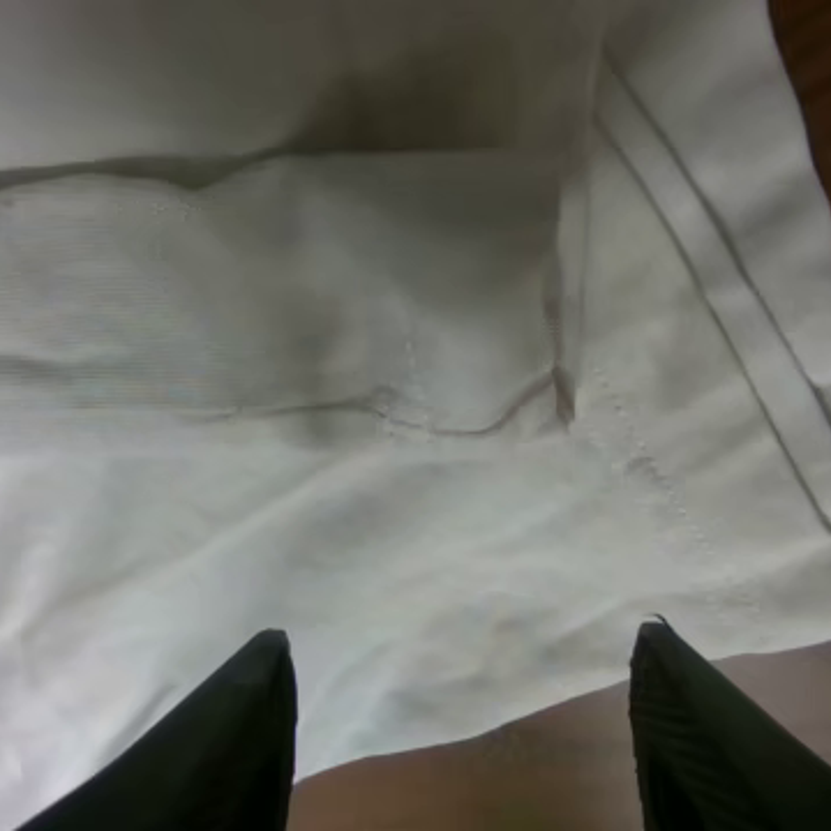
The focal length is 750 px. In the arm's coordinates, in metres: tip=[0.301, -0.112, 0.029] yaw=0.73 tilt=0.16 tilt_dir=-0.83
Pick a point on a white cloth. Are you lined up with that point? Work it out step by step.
White cloth: at (400, 442)
Spot straight below the gripper: (457, 476)
Gap right in the picture ≈ -0.010 m
Gap up in the picture ≈ 0.009 m
Picture right, in the arm's axes = (cos(yaw), sin(yaw)) = (cos(0.73), sin(0.73)) = (0.745, 0.667)
Picture up, in the arm's axes = (-sin(yaw), cos(yaw)) = (-0.667, 0.745)
Move = gap right × picture right + gap up × picture up = -0.010 × (0.745, 0.667) + 0.009 × (-0.667, 0.745) = (-0.013, 0.000) m
New position = tip + move = (0.301, -0.112) + (-0.013, 0.000) = (0.288, -0.112) m
Distance to move = √((-0.013)² + 0.000²) = 0.013 m
Lined up (within 0.02 m)? 0.013 < 0.02, so yes
